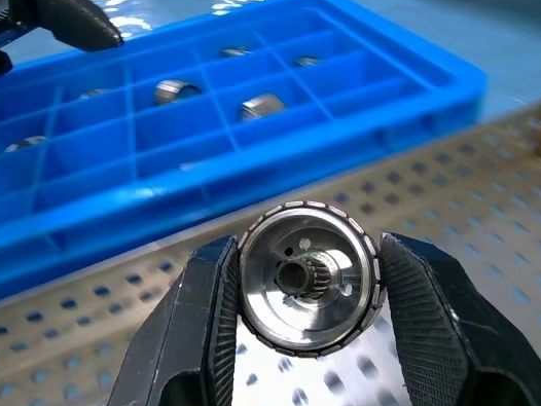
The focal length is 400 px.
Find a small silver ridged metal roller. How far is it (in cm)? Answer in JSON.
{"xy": [312, 291], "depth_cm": 9.8}
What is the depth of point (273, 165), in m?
0.18
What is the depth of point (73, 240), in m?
0.17
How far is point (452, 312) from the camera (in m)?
0.07
